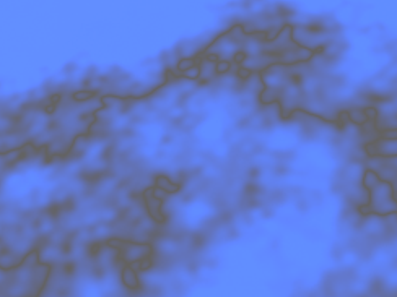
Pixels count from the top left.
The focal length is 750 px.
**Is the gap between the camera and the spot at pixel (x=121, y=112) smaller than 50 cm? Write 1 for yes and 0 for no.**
1

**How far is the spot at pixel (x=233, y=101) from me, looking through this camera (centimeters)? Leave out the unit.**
21.8

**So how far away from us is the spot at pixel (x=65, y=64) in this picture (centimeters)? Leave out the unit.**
23.7

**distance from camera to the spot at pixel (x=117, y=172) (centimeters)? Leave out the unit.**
21.1

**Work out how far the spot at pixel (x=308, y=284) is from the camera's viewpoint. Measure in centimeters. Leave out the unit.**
18.3

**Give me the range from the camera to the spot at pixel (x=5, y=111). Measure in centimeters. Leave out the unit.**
23.0

